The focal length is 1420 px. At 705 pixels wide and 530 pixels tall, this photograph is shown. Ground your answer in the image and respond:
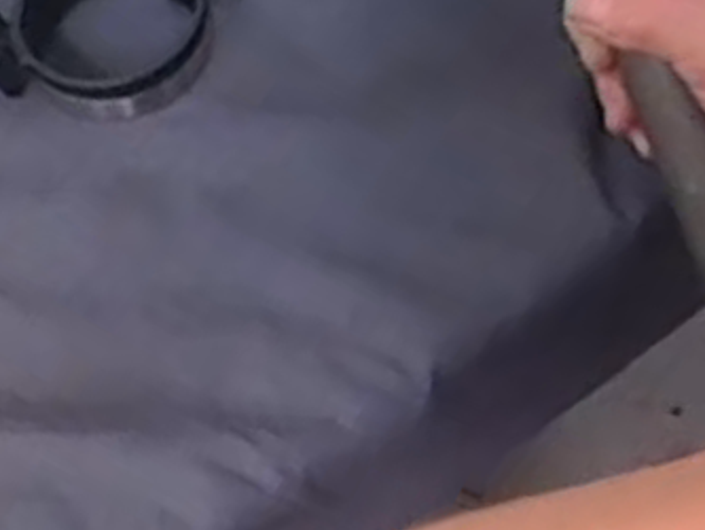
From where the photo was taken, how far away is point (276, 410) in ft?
1.523

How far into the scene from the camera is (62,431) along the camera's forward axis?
46.4 centimetres

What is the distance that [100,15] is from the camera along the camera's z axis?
0.543m

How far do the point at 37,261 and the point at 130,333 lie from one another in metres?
0.047

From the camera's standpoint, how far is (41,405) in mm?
470

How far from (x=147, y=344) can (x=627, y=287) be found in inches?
6.91

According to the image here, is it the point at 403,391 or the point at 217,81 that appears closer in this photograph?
the point at 403,391

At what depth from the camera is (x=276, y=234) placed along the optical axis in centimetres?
49.9

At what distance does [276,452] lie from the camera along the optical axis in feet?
1.493

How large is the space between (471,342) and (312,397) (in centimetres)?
5.7

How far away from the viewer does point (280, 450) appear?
1.496 feet

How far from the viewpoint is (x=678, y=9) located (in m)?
0.456

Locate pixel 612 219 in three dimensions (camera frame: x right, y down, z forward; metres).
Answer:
(0.088, -0.015, 0.491)

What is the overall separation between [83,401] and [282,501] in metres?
0.075

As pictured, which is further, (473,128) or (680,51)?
(473,128)

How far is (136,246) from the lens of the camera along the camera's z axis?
50.0 cm

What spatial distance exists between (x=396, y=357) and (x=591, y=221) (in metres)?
0.081

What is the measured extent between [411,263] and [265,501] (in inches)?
3.83

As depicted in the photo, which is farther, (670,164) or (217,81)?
(217,81)

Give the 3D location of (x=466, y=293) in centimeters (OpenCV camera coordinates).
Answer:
(3.8, 1.0, 48.0)

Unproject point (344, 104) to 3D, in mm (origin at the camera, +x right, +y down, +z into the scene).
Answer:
(-3, -58, 526)
